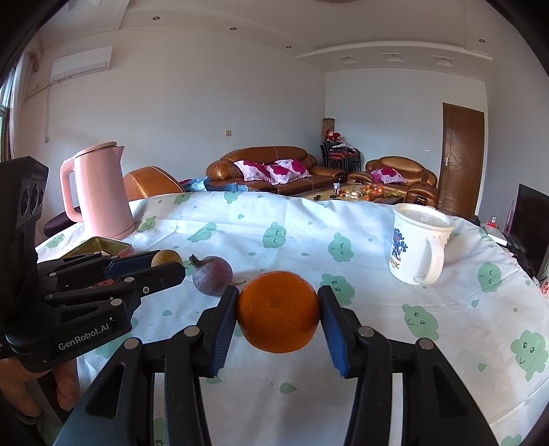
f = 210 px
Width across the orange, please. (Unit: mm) 43 millimetres
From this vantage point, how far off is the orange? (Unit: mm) 97 millimetres
